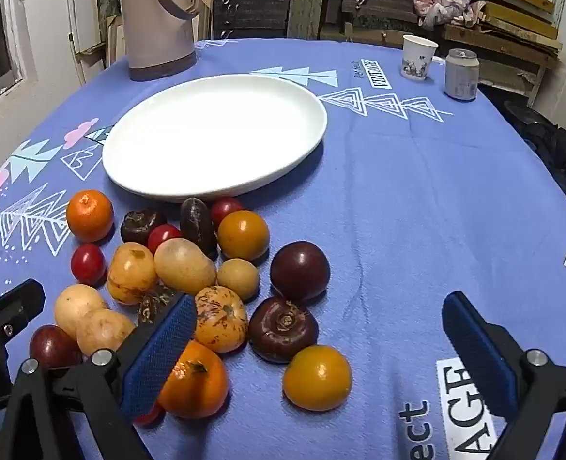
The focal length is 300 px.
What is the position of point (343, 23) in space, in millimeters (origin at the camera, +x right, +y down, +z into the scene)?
(282, -1064, 1246)

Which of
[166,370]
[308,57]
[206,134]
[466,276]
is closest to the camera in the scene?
[166,370]

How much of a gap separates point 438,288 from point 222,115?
32.1 centimetres

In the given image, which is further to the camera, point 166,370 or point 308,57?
point 308,57

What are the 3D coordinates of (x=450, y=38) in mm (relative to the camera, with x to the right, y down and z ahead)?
(748, -881, 1001)

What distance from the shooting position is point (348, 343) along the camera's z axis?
0.180 m

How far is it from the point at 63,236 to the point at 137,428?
0.201 m

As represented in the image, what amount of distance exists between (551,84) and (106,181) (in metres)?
1.970

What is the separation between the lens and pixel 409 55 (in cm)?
46.4

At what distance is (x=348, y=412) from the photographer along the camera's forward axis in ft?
0.484

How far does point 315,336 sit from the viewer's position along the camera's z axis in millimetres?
171

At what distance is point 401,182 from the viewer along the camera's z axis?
0.284 m

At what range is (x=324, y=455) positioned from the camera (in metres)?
0.130

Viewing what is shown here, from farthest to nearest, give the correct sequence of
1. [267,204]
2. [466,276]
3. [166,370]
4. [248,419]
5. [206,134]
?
[206,134] > [267,204] > [466,276] > [248,419] > [166,370]

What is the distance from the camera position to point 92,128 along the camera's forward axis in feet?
1.269

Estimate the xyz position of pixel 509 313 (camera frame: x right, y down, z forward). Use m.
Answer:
(0.175, 0.070, 0.178)

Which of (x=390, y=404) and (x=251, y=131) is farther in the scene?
(x=251, y=131)

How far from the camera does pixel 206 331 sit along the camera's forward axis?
0.157m

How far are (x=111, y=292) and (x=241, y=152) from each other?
0.196 m

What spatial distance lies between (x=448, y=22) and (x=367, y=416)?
1.517 meters

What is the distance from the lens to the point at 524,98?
1.125 metres

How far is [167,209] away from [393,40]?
1.432 meters

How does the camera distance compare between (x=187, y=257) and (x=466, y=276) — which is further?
(x=466, y=276)
